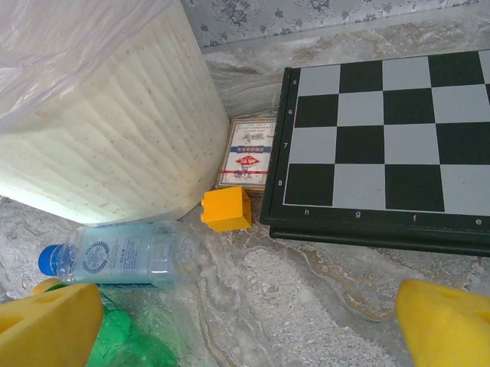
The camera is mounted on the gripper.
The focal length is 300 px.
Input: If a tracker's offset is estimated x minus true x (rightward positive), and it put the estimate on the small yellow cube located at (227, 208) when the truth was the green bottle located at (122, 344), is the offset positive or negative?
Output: positive
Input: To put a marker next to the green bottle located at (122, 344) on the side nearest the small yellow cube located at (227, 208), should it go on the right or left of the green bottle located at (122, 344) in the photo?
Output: right
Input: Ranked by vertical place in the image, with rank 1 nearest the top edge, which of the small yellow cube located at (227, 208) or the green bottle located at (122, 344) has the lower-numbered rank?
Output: the small yellow cube
